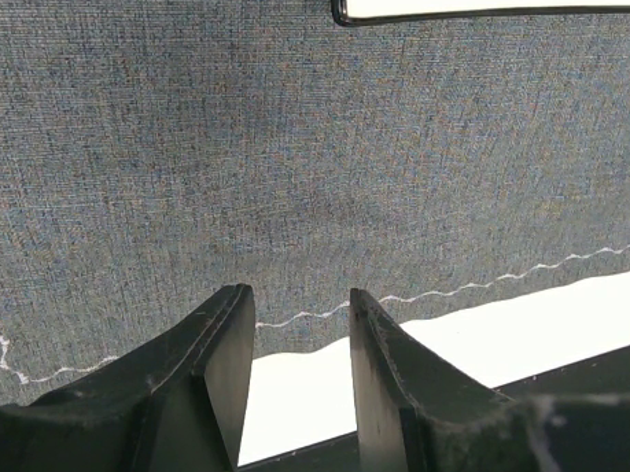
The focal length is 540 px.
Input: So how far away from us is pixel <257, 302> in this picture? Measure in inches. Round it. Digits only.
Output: 9
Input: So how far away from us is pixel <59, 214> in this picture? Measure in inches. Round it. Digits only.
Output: 7
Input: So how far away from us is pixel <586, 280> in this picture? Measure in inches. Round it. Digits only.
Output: 13
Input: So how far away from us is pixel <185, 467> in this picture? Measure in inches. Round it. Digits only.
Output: 3
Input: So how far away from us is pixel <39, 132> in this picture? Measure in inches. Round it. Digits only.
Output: 6
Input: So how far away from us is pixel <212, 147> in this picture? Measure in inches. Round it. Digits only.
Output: 7
